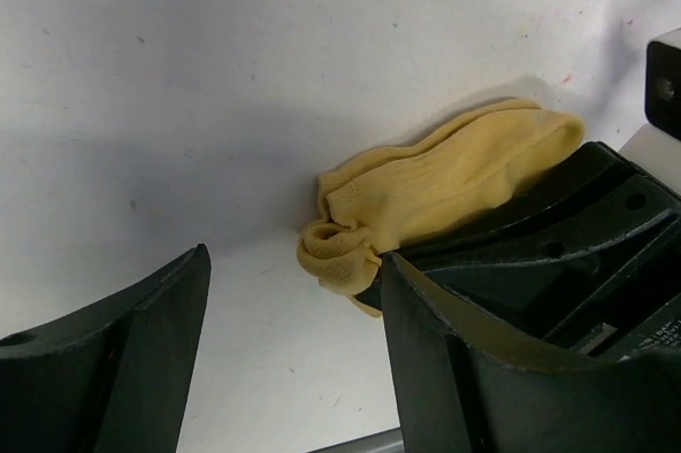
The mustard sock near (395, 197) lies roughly 5.2 centimetres from the fingertips.
